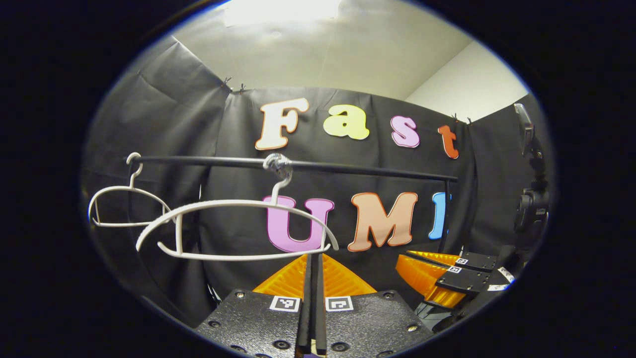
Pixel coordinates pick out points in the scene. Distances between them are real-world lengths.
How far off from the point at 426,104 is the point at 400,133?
163.4cm

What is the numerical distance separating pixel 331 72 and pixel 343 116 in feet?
5.716

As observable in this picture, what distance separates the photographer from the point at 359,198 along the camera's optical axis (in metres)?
0.630

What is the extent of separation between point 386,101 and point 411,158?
44.5 centimetres

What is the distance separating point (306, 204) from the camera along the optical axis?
2.091 feet

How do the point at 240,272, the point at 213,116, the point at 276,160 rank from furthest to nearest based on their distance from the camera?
the point at 213,116, the point at 240,272, the point at 276,160

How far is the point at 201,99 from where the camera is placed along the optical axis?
0.544 metres

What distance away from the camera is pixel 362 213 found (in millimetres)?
615

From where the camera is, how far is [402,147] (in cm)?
71.2

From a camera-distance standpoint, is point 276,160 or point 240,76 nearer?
point 276,160

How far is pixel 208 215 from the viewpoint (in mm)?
610

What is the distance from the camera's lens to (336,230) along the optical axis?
615 millimetres

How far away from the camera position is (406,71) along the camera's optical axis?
1497 mm

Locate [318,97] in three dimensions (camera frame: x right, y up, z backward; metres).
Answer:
(0.005, 0.531, -0.795)

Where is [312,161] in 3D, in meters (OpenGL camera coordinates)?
(-0.022, 0.092, -0.688)

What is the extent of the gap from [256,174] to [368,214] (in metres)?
0.518

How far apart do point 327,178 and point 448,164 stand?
0.699 metres

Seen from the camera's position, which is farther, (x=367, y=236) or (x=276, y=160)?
(x=367, y=236)

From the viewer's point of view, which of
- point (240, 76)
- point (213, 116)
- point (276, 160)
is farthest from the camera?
point (240, 76)

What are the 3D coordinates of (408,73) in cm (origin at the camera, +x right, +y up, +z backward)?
(132.3, 175.3, -152.6)

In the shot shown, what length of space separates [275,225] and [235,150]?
454mm

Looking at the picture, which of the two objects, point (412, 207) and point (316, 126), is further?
point (316, 126)

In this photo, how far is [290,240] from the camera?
1.972 ft
